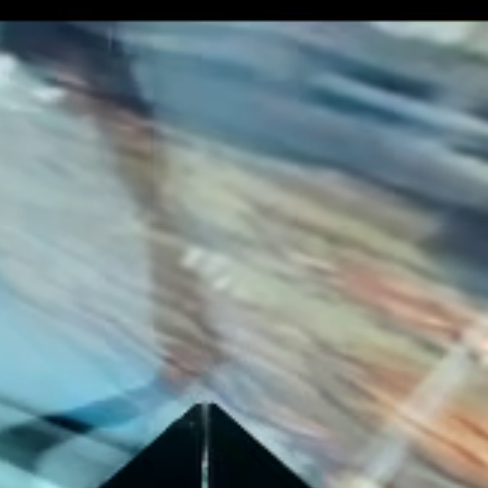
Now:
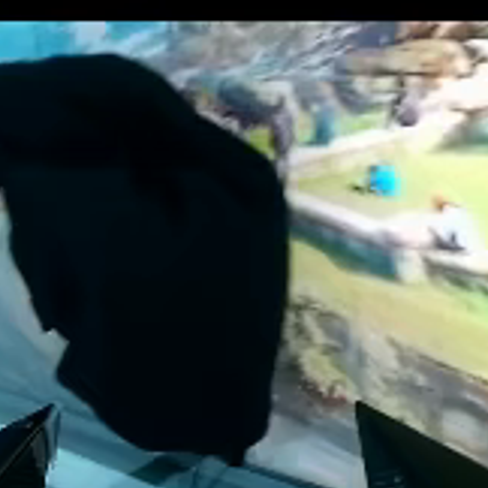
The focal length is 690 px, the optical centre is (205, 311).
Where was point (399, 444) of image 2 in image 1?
on the gripper
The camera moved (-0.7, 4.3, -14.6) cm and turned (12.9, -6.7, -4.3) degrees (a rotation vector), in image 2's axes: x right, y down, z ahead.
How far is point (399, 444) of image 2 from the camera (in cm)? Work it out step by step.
In image 1: it moves with the camera, so can't triangulate
Depth ≈ 16.2 cm
